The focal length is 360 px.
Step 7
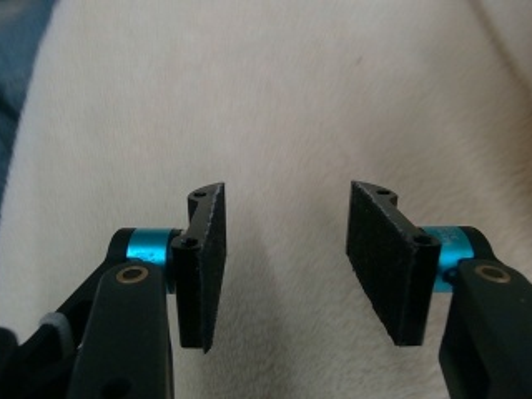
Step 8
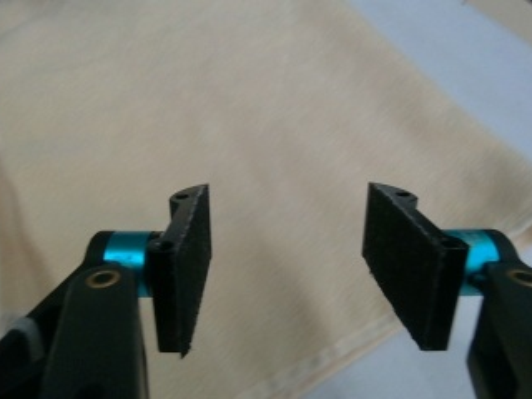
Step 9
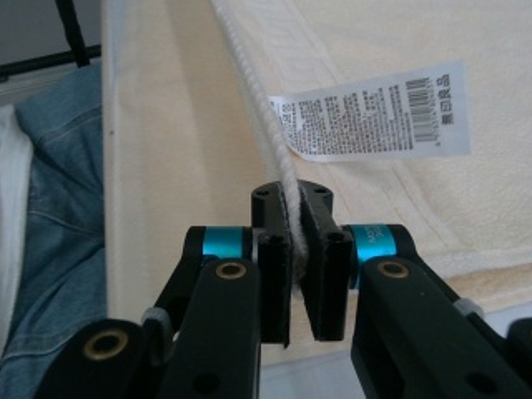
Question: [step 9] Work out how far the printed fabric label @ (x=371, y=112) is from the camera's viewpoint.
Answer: 17.7 cm

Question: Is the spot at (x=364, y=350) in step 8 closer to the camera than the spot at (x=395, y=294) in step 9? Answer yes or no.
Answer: No

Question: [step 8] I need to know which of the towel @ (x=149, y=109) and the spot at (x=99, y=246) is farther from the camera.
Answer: The towel @ (x=149, y=109)

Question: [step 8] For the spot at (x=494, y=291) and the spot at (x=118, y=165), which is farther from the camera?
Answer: The spot at (x=118, y=165)

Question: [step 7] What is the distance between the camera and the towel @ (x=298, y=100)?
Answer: 15.3 cm

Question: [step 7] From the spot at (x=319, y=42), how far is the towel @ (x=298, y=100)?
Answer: 3.5 cm

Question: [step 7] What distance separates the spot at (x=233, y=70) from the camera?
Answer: 16.2 cm

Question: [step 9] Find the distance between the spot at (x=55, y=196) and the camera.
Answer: 27.6 cm

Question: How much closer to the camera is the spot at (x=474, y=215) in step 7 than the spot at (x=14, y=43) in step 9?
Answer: 118.8 cm

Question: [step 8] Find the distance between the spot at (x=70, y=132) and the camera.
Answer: 22.8 cm

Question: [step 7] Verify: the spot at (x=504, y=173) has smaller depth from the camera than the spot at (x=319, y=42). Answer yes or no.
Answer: Yes

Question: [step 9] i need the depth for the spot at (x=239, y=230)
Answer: 8.9 cm

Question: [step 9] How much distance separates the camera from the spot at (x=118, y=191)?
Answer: 19.6 cm

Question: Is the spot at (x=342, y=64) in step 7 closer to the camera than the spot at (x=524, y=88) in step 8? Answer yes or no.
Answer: Yes

